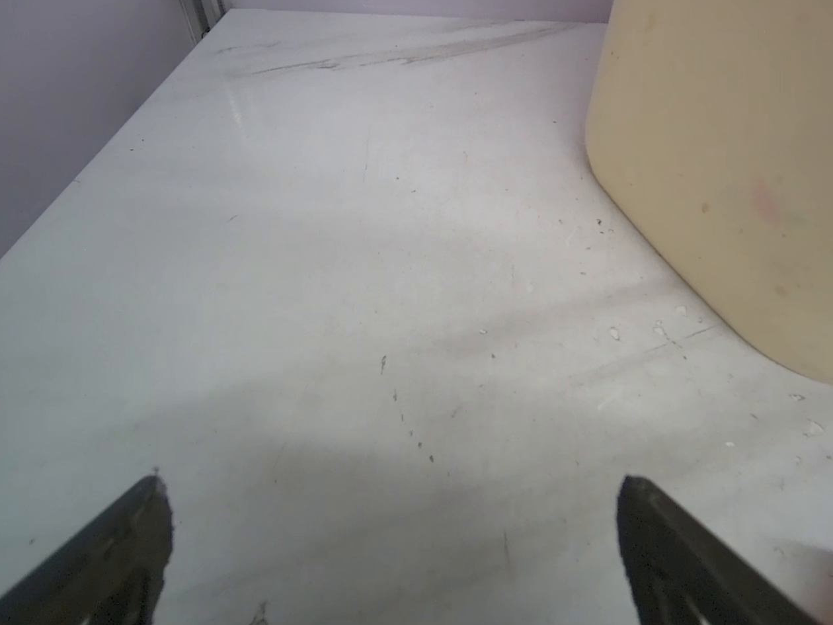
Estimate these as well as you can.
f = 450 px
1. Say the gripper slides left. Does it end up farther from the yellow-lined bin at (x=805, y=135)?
Yes
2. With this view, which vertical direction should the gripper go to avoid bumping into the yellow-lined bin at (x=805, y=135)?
Down
